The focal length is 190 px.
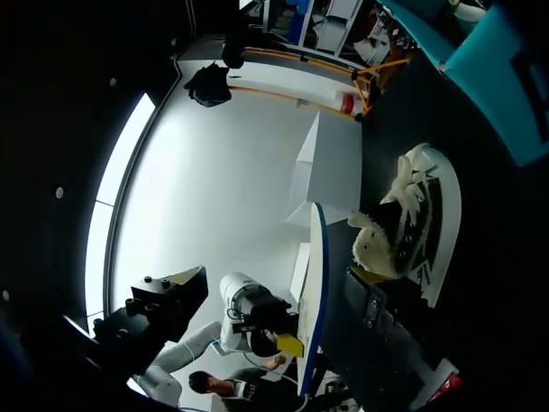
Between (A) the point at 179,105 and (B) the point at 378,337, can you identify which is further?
(A) the point at 179,105

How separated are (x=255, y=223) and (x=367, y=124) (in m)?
1.28

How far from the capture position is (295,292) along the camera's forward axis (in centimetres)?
136.0

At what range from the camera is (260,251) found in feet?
5.13

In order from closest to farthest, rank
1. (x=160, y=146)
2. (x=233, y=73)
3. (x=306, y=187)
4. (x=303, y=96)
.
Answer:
(x=306, y=187)
(x=160, y=146)
(x=233, y=73)
(x=303, y=96)

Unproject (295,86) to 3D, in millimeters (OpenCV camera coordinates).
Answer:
(245, -1448, 1960)

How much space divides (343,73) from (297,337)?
2.46 metres

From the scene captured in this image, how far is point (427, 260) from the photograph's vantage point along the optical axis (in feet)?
0.48

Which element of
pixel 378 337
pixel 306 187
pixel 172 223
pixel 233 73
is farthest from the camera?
pixel 233 73

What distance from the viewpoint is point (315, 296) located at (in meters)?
0.16

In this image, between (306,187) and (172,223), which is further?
(172,223)

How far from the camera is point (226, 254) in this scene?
152.5 cm

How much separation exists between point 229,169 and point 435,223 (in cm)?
167.8

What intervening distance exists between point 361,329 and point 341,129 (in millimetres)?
504

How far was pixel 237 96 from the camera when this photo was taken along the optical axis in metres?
1.88

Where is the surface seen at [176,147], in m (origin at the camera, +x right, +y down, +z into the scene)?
(-1.005, -0.594, 1.690)

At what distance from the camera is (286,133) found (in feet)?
5.93

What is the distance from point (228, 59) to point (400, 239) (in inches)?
81.01

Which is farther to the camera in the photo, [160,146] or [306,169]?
[160,146]

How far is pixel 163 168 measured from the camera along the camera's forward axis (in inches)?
64.29

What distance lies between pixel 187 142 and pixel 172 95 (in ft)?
2.87

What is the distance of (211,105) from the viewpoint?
4.358 ft

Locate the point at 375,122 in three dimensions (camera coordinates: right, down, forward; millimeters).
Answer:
(266, -221, 416)
